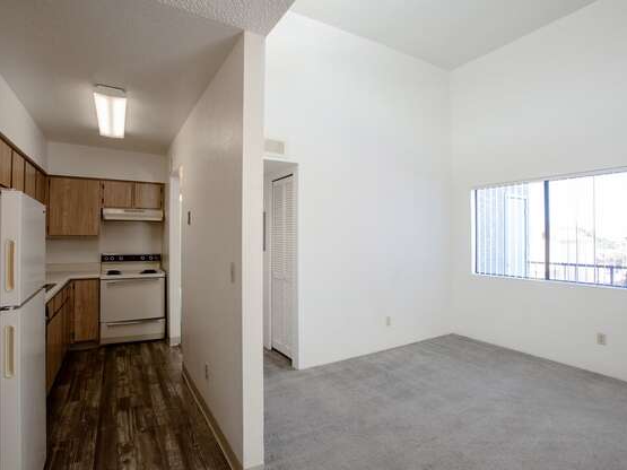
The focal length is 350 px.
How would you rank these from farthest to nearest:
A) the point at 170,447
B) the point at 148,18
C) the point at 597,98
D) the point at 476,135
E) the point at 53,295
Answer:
the point at 476,135, the point at 597,98, the point at 53,295, the point at 170,447, the point at 148,18

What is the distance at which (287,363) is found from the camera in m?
3.90

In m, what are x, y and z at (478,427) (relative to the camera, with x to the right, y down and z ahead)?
(1.22, 1.42, 2.57)

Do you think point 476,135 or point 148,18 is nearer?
point 148,18

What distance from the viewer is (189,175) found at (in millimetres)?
3422

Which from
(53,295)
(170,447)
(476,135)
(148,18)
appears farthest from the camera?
(476,135)

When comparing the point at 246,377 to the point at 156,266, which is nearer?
the point at 246,377

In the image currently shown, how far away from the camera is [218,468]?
2.14 metres

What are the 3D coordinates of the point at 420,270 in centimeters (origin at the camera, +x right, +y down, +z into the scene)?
(147, 49, 476)

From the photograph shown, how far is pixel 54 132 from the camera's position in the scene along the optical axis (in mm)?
4102

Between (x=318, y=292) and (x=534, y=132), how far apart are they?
3219 millimetres

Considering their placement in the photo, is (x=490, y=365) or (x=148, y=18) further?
(x=490, y=365)

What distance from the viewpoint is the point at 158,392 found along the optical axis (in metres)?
3.17

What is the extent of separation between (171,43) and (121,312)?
3.60m

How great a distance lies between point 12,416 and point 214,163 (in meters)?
1.82

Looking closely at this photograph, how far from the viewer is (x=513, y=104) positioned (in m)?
4.41

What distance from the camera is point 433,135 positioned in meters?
4.94

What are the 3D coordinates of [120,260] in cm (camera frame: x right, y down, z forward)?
(-279, 37, 500)

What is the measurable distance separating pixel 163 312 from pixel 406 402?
337cm

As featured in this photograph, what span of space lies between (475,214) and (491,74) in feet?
6.15

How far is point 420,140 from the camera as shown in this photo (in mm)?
4789

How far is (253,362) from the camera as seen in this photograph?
2.04m

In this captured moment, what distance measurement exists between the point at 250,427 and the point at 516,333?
3697 mm
